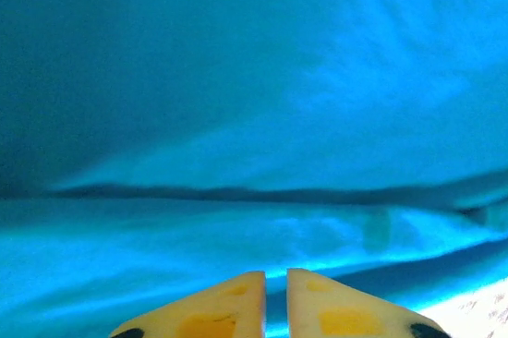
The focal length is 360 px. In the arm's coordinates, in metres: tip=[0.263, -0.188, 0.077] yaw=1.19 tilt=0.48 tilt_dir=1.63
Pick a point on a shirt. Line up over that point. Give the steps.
Shirt: pixel (267, 212)
Where the gripper would land: (216, 213)
Error right in the image ≈ 0.021 m
Error up in the image ≈ -0.004 m
Image right, in the arm's axes = (cos(yaw), sin(yaw)) = (cos(1.19), sin(1.19)) = (0.372, 0.928)
Image up, in the arm's axes = (-sin(yaw), cos(yaw)) = (-0.928, 0.372)
Move = error right × image right + error up × image up = 0.021 × (0.372, 0.928) + (-0.004) × (-0.928, 0.372) = (0.012, 0.018) m
New position = tip + move = (0.263, -0.188) + (0.012, 0.018) = (0.275, -0.170) m
Distance to move = √(0.012² + 0.018²) = 0.022 m
Lined up already (within 0.02 m)? 0.022 ≥ 0.02, so no
